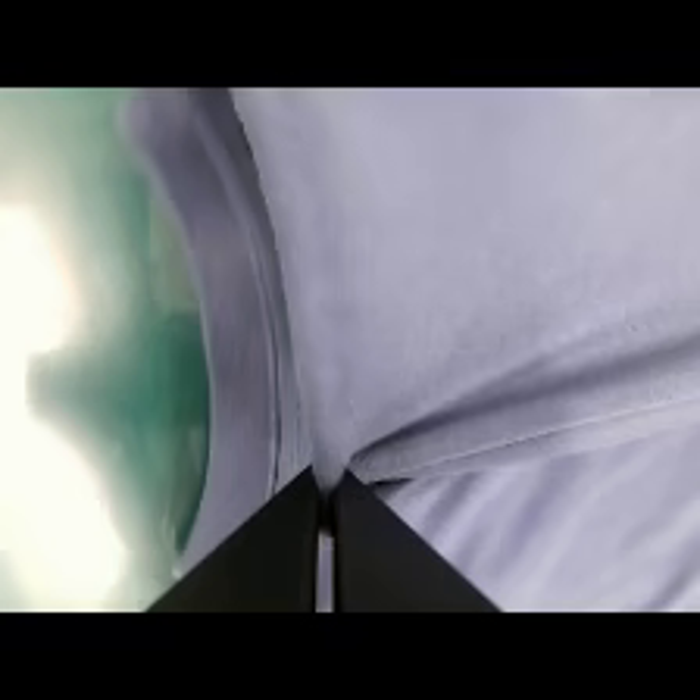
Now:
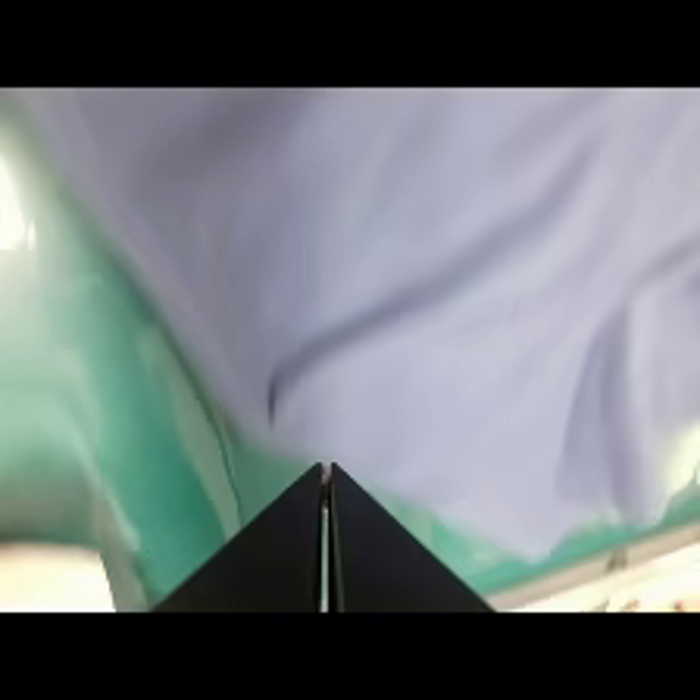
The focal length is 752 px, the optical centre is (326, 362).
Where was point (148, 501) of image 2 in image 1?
out of view
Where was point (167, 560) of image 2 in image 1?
out of view
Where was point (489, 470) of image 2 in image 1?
out of view
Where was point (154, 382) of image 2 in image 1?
out of view
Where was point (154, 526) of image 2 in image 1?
out of view
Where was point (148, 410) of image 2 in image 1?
out of view
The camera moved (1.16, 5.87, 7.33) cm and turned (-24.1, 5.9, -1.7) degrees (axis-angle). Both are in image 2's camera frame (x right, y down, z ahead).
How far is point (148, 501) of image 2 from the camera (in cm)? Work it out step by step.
In image 1: out of view, so can't triangulate
Estimated depth ≈ 31.4 cm
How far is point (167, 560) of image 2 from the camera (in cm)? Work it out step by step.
In image 1: out of view, so can't triangulate
Estimated depth ≈ 33.7 cm
